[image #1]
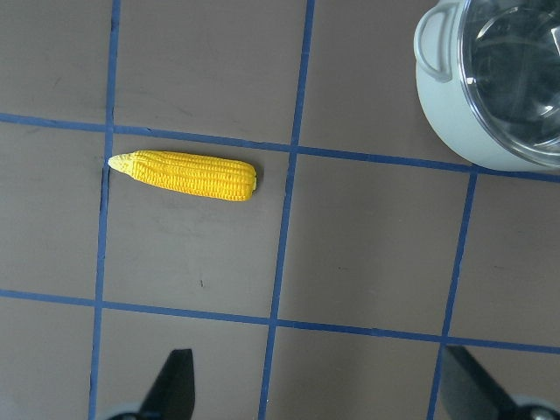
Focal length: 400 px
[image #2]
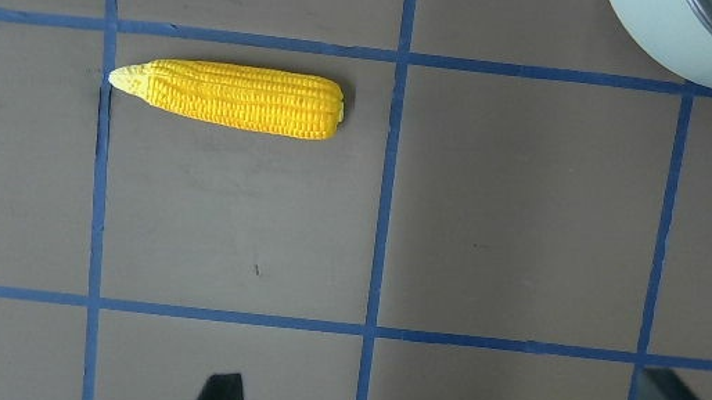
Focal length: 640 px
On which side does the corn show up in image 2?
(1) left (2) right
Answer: (1) left
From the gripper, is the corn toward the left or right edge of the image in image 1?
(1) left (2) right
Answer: (1) left
